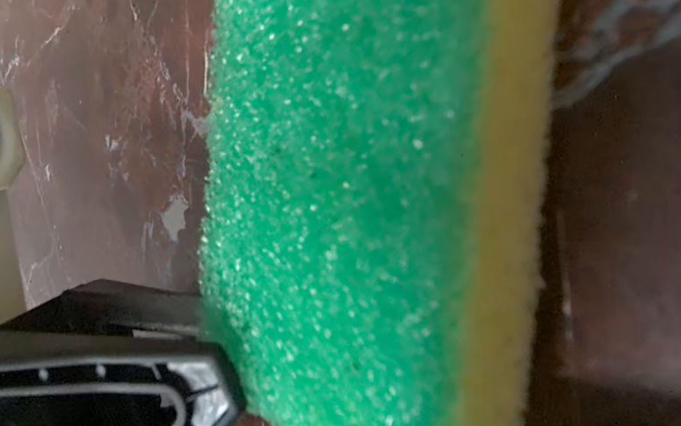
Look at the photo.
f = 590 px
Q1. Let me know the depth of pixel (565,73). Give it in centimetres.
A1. 10.5 centimetres

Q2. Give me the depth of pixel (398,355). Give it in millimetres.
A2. 107 millimetres

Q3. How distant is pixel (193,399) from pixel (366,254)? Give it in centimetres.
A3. 5.4 centimetres

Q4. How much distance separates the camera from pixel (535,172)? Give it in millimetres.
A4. 104 millimetres

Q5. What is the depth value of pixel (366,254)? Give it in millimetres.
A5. 110 millimetres

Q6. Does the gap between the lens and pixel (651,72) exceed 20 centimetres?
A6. no

